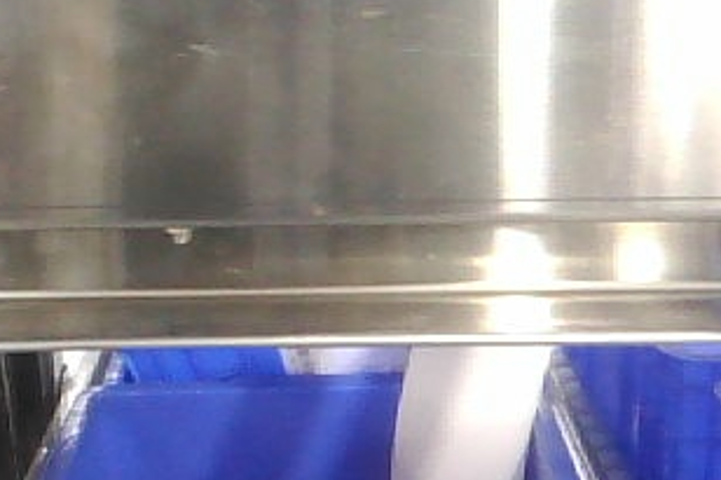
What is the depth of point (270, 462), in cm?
88.9
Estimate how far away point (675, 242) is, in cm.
30.0
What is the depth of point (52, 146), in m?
0.261
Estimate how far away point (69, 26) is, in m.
0.255
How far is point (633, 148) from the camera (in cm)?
26.1
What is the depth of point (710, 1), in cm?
25.4
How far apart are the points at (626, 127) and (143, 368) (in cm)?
71.2
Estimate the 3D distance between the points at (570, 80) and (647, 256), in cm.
6.8
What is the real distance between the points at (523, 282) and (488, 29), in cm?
7.8
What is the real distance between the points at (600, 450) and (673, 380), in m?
0.203
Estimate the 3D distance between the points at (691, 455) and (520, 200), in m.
0.792
